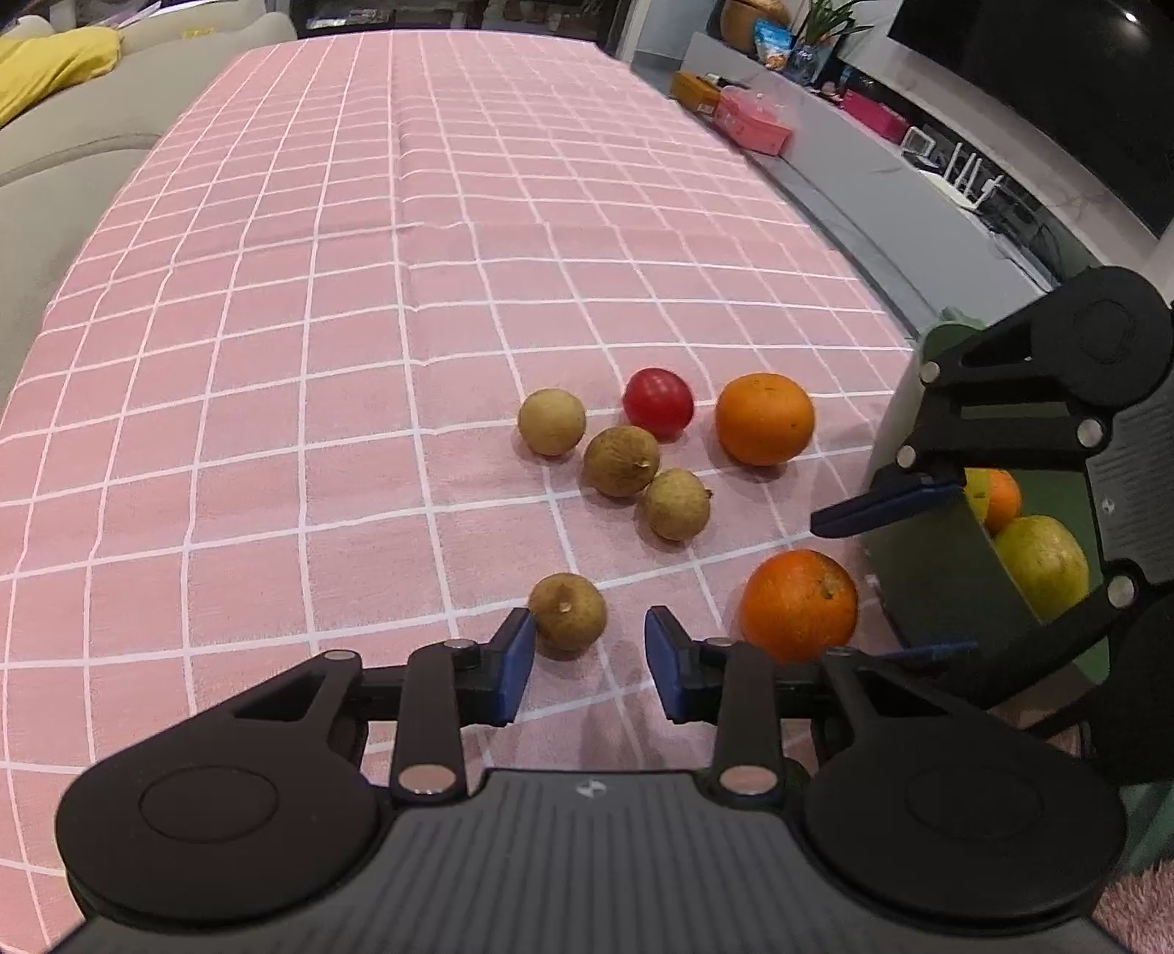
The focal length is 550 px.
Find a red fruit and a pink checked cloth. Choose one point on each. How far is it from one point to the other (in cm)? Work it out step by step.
Red fruit: at (658, 402), depth ≈ 22.4 cm
Pink checked cloth: at (263, 455), depth ≈ 18.8 cm
Difference in the image plane ≈ 16.0 cm
Depth difference = 22.4 − 18.8 = 3.6 cm
Straight-line distance = √(difference in the image plane² + depth difference²) = √(16.0² + 3.6²) = 16.4 cm
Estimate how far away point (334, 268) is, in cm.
25.5
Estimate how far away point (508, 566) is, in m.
0.190
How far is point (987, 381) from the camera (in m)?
0.122
